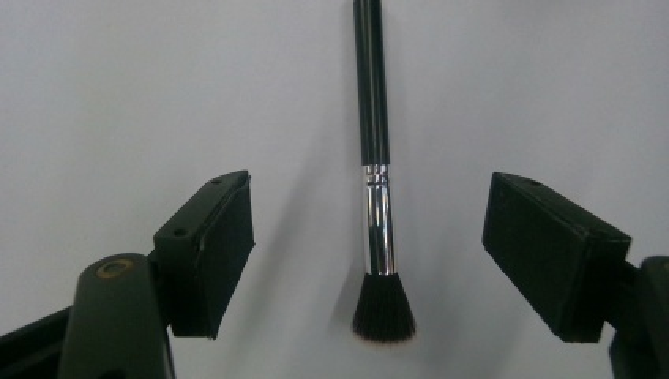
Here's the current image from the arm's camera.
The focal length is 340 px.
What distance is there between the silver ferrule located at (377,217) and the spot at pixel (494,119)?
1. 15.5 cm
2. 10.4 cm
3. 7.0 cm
3.
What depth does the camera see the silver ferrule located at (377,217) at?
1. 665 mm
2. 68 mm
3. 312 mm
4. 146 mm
4.
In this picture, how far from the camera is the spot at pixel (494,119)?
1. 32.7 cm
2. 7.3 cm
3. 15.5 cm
3.
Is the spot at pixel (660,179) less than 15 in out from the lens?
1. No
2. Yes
2.
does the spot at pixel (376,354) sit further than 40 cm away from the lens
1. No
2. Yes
1.
